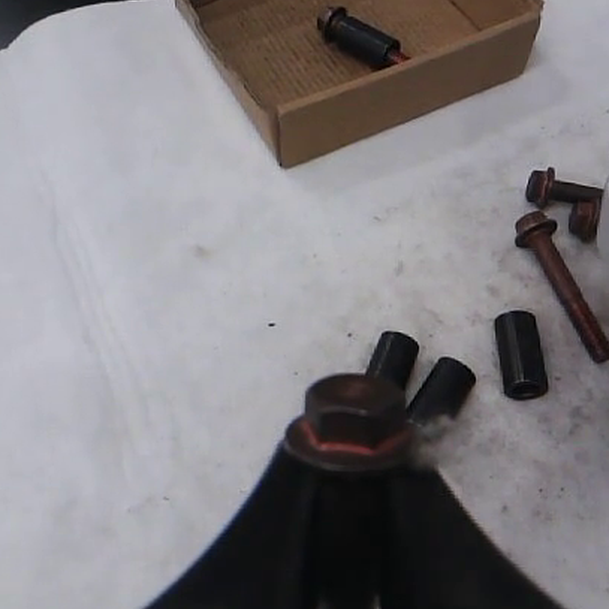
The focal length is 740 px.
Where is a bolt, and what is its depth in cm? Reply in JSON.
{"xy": [349, 412], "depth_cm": 10.5}
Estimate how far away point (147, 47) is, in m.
0.433
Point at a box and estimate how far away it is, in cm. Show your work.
Location: (412, 89)
Edge pixels: (214, 63), (527, 63)
Apparent size = 527 - 214 = 313 px
Real size ≈ 16.9 cm
Distance = focal length × real size / apparent size = 740 × 16.9 / 313 = 40.0 cm
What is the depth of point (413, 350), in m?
0.307
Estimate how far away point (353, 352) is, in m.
0.320
